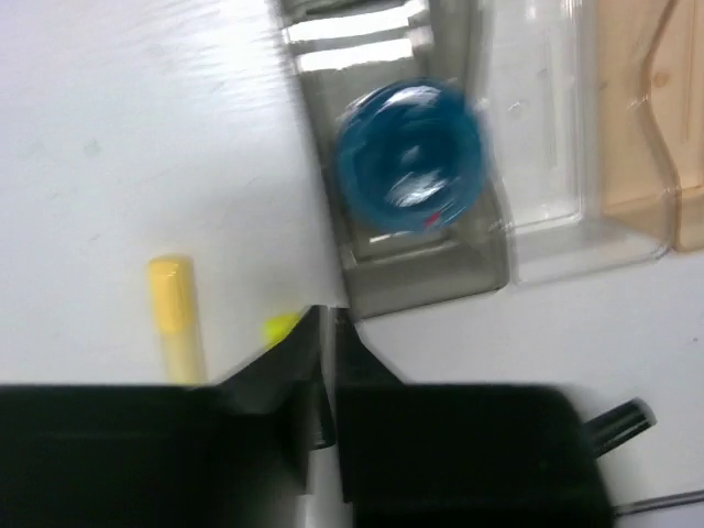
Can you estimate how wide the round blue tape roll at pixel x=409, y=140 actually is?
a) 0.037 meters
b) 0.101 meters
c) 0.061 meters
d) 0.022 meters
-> c
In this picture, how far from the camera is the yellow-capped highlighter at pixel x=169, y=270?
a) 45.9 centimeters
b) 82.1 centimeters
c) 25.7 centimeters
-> c
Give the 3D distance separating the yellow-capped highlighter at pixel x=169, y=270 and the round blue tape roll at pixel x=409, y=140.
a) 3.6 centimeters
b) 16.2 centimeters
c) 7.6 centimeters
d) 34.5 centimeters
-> b
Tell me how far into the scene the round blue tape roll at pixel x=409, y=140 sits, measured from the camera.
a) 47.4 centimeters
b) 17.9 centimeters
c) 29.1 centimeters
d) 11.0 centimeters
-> b
